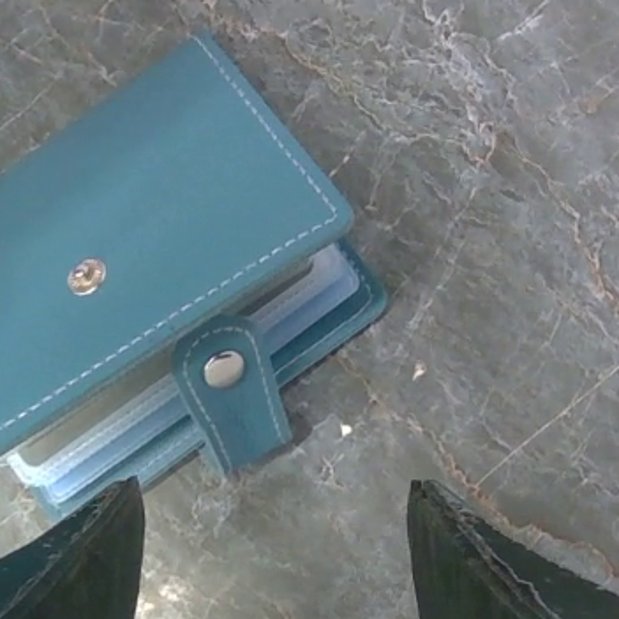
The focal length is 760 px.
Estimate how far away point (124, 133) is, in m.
0.171
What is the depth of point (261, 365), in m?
0.170
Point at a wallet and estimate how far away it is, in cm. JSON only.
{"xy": [90, 327], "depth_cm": 15.4}
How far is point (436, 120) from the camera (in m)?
0.194
